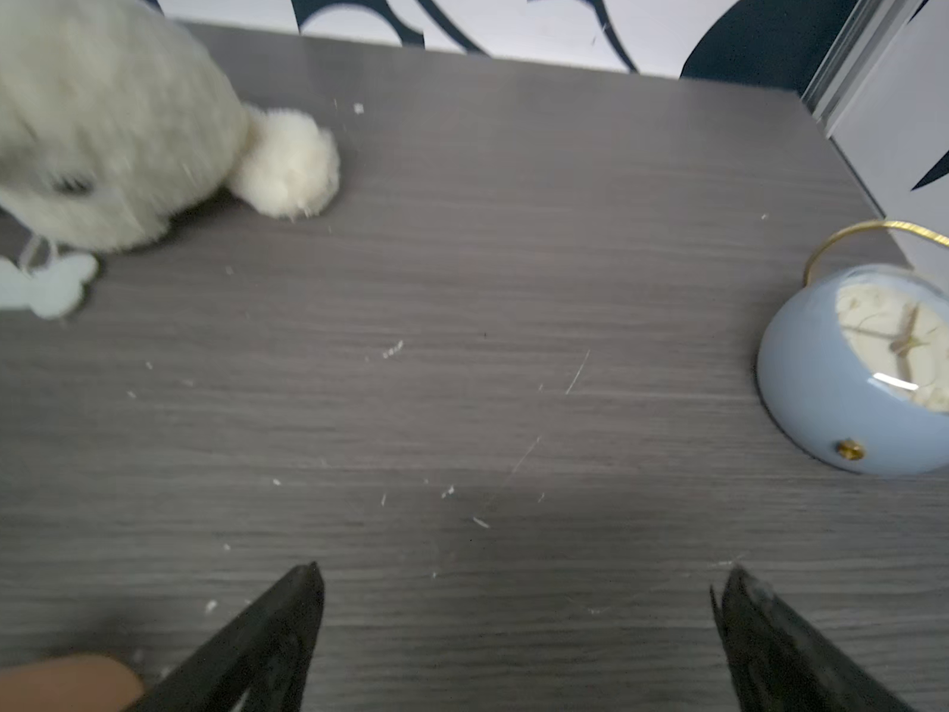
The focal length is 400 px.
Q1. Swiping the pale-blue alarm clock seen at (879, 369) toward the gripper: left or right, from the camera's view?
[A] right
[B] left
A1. B

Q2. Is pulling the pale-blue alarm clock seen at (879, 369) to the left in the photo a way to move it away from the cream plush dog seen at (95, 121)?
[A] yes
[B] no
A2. B

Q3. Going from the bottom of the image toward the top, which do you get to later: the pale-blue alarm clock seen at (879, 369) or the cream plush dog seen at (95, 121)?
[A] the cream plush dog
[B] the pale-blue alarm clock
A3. A

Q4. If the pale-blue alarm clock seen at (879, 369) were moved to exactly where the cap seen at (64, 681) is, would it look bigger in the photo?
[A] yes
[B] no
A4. A

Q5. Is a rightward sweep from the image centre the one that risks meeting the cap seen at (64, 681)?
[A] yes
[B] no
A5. B

